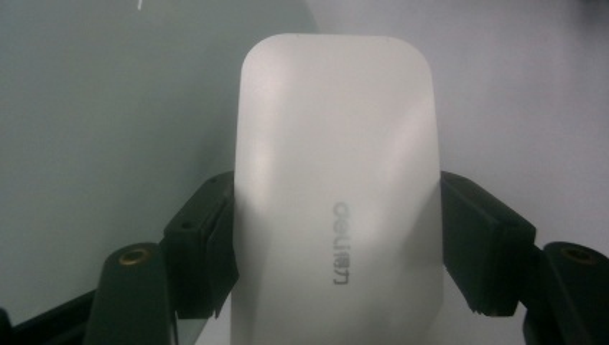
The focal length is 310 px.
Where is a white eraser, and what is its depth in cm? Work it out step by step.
Pixel: (339, 217)
Edges: (236, 189), (438, 189)
Apparent size = 438 − 236 = 202 px
Actual size ≈ 5.7 cm
Depth = focal length × actual size ÷ apparent size = 310 × 5.7 ÷ 202 = 8.7 cm
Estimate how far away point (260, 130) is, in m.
0.088
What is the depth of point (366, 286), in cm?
8.2
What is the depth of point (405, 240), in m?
0.084
